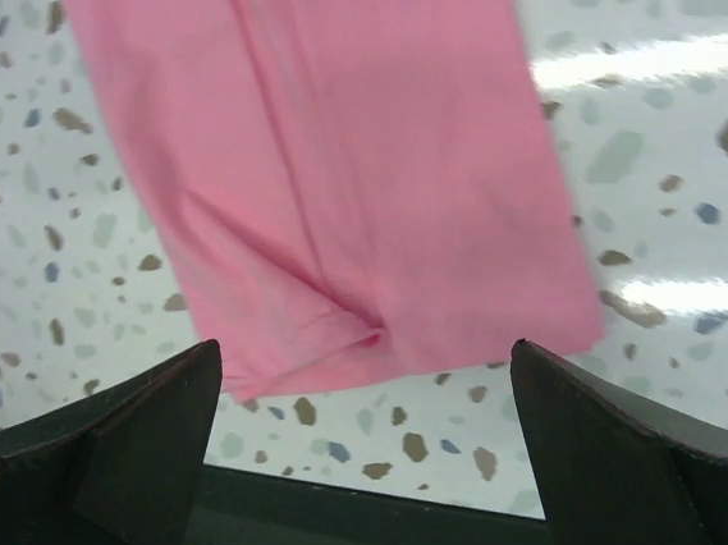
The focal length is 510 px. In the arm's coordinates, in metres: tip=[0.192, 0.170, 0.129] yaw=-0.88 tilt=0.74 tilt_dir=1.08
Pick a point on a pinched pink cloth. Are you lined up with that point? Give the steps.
Pinched pink cloth: at (335, 146)
Spot straight below the gripper: (445, 283)
Error right in the picture ≈ -0.059 m
Error up in the picture ≈ 0.070 m
Picture right, in the arm's axes = (cos(yaw), sin(yaw)) = (cos(-0.88), sin(-0.88)) = (0.637, -0.771)
Picture up, in the arm's axes = (-sin(yaw), cos(yaw)) = (0.771, 0.637)
Move = error right × picture right + error up × picture up = -0.059 × (0.637, -0.771) + 0.070 × (0.771, 0.637) = (0.016, 0.090) m
Target = tip + move = (0.192, 0.170) + (0.016, 0.090) = (0.208, 0.260) m
Distance to move = √(0.016² + 0.090²) = 0.091 m
Lined up (within 0.02 m)? 0.091 ≥ 0.02, so no
